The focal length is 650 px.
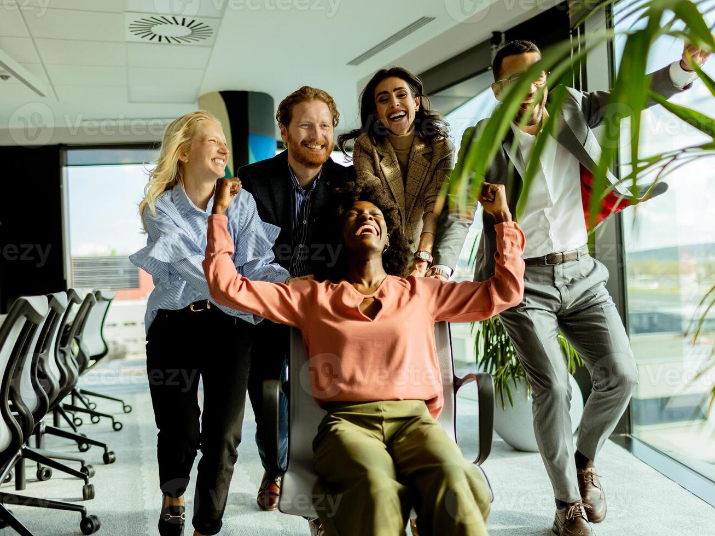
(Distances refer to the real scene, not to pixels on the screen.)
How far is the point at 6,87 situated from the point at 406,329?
5.57 meters

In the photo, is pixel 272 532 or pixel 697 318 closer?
pixel 272 532

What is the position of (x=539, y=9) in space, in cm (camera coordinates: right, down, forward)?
(116, -165, 414)

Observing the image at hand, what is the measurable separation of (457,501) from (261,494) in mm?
1571

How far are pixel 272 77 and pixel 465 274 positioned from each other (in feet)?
8.60

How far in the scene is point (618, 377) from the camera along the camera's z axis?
92.2 inches

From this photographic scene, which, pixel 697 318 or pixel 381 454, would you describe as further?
pixel 697 318

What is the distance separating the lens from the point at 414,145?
2.43 metres

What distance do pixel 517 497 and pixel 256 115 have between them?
4.82 meters

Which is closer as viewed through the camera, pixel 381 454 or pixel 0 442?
pixel 381 454

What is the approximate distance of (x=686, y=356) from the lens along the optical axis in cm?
335

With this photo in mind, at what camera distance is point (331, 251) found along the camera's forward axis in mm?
2293

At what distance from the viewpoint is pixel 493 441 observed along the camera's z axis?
4024 mm

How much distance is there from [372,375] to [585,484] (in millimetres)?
1109

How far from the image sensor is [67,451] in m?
4.06

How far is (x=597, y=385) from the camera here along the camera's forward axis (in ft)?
7.97

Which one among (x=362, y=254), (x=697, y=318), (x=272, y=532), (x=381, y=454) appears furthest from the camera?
(x=697, y=318)

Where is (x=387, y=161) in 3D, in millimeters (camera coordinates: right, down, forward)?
(110, -395, 2410)

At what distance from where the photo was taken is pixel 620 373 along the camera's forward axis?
2.34 metres

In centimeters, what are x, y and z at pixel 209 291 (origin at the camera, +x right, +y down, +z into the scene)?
(-46, 7, 203)

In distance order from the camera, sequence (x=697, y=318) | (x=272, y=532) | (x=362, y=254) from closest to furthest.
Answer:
(x=362, y=254) → (x=272, y=532) → (x=697, y=318)

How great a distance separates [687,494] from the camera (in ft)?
9.50

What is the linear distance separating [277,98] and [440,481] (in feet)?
19.3
